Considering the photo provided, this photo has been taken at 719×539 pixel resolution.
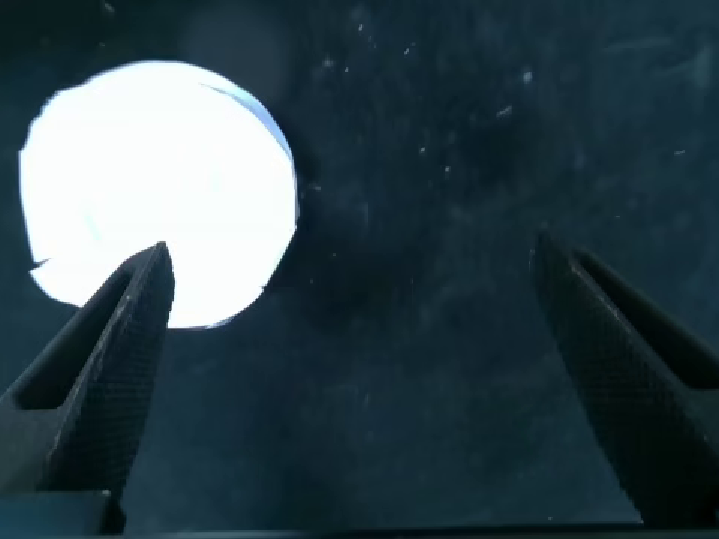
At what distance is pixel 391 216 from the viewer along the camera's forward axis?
22.5 cm

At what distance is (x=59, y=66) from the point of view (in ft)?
0.56

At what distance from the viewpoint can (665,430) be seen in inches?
3.05

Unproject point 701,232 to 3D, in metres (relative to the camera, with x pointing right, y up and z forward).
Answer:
(0.176, 0.019, 0.267)

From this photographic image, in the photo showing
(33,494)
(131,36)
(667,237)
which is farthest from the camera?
(667,237)

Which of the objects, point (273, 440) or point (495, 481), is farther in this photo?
point (495, 481)

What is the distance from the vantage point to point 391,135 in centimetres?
20.9

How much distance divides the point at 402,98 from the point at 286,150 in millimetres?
52

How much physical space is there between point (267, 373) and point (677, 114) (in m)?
0.23

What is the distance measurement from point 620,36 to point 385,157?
0.356 ft

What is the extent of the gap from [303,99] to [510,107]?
0.09 metres

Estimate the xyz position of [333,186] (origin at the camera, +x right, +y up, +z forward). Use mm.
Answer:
(-12, 37, 213)

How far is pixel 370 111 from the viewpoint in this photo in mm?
202

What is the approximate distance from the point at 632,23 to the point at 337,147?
0.13 m

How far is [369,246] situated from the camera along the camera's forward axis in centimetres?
22.9

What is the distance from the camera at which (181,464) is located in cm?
26.1

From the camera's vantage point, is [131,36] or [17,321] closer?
[131,36]

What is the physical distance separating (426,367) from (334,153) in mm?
128

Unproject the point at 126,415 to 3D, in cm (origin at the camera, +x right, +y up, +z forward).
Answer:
(-4.5, -2.8, 8.9)

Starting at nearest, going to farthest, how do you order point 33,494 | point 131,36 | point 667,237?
point 33,494, point 131,36, point 667,237

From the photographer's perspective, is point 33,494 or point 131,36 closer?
point 33,494

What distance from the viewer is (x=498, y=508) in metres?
0.33

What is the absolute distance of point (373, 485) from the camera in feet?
0.97
